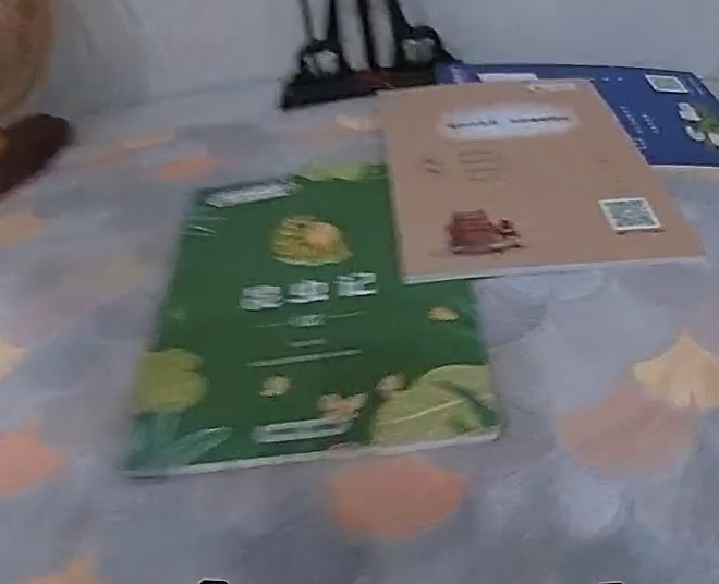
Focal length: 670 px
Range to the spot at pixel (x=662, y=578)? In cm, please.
21 centimeters
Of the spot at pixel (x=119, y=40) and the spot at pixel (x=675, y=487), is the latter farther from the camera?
no
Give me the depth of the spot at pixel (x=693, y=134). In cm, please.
44 centimeters
